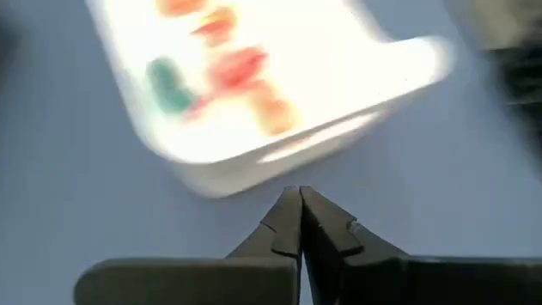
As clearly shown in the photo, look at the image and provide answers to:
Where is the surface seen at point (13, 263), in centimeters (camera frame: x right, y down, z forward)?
(-12.4, 5.3, 13.2)

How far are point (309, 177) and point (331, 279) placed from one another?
11.8 cm

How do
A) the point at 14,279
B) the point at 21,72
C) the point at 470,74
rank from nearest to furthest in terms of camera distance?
the point at 14,279
the point at 21,72
the point at 470,74

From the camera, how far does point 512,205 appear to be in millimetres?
201

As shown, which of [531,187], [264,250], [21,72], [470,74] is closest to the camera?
[264,250]

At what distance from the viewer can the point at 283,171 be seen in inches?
7.07

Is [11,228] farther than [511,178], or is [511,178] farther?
[511,178]

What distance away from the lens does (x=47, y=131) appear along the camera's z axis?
16.2 centimetres

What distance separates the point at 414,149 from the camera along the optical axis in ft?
0.672

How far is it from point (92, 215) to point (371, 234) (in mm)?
145

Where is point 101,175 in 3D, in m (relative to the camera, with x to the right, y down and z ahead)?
(-0.096, 0.013, 0.157)

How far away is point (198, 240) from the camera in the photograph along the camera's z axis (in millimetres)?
154

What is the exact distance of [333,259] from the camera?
0.062 meters

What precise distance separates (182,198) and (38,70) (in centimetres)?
12.7

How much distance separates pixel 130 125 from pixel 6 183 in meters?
0.068

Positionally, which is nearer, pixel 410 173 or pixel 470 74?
pixel 410 173

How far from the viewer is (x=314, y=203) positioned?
0.087m

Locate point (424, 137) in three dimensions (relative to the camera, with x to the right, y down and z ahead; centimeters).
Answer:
(11.7, -1.1, 21.1)

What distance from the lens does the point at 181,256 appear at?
0.149m

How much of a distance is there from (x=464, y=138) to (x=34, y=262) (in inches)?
11.33

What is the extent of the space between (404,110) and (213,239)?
17.1 centimetres

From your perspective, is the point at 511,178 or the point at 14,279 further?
the point at 511,178

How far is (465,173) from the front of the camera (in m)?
0.205
